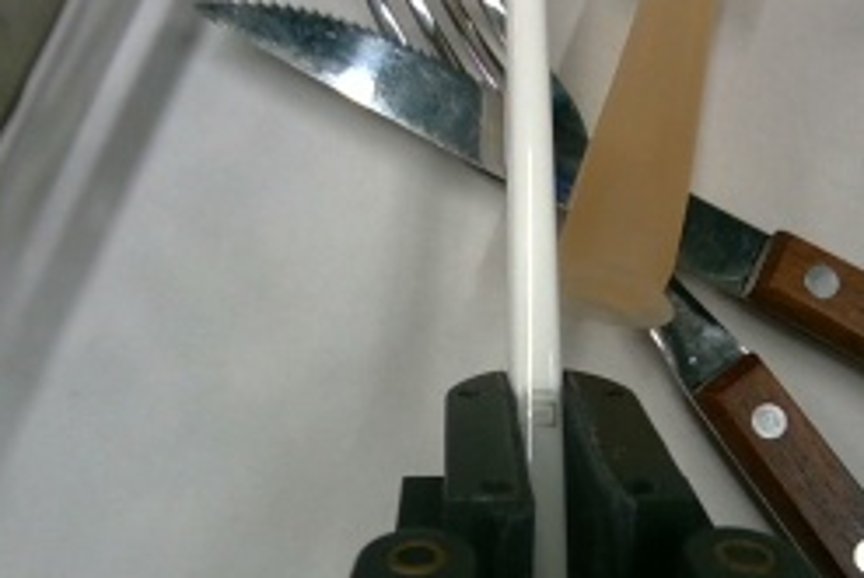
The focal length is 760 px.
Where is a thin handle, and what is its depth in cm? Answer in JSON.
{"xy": [624, 225], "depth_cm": 11.7}
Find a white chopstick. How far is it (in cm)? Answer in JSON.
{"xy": [536, 369], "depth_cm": 9.2}
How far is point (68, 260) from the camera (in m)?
0.13
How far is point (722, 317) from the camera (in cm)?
13.5
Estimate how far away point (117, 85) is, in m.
0.14
